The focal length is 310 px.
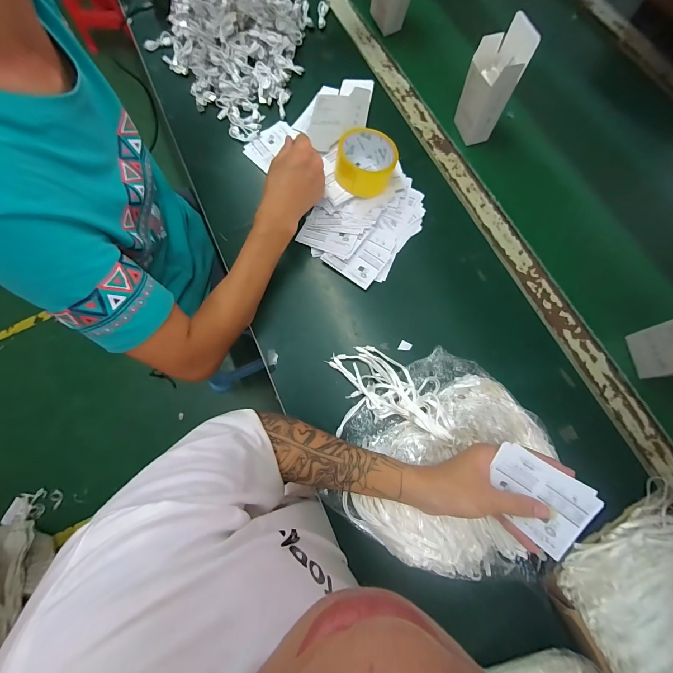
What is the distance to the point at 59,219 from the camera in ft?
0.951

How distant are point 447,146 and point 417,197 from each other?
0.396ft

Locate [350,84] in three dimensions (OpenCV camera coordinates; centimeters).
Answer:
(2.7, -47.5, 59.1)

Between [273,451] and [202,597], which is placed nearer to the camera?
[202,597]

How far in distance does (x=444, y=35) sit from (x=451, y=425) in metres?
0.741

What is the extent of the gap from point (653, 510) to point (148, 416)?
137.4 cm

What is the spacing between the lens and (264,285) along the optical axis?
0.470 metres

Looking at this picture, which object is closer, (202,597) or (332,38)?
(202,597)

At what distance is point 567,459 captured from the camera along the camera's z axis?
0.405 meters

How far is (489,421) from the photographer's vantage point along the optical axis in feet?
1.288

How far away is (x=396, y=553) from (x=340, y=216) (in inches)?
18.86

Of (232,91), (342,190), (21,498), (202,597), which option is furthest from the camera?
(21,498)

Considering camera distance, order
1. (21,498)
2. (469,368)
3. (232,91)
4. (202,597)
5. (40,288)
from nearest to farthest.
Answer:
(202,597) < (40,288) < (469,368) < (232,91) < (21,498)

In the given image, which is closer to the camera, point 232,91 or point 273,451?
point 273,451

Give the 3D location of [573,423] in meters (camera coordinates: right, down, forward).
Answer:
(0.318, 0.117, 0.420)

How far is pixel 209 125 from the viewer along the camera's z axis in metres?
0.584

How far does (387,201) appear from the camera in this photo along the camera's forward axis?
0.509 meters

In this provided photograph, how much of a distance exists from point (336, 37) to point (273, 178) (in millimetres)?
438

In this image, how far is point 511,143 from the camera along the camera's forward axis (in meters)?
0.724

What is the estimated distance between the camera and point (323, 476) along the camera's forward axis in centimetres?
37.0

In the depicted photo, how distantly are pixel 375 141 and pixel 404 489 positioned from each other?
0.502 m

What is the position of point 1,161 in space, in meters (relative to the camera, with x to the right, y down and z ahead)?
(-0.264, -0.138, 0.247)

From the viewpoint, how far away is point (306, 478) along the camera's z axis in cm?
37.5
